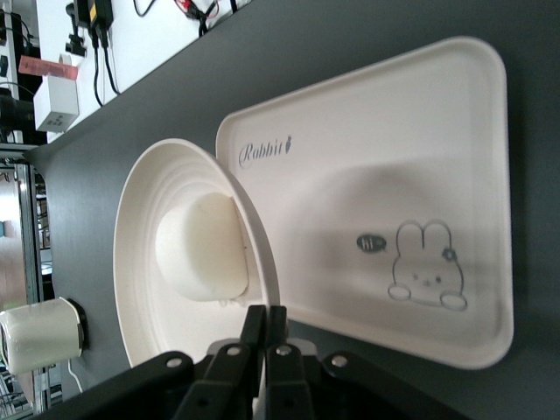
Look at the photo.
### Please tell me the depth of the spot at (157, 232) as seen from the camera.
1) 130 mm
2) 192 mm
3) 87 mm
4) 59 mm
2

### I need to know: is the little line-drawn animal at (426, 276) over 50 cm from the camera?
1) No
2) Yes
1

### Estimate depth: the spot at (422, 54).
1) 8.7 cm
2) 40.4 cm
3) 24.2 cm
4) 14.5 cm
3

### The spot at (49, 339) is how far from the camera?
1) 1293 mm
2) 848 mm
2

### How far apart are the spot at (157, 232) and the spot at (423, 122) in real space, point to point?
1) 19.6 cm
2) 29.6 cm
1

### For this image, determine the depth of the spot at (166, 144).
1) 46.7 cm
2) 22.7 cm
2

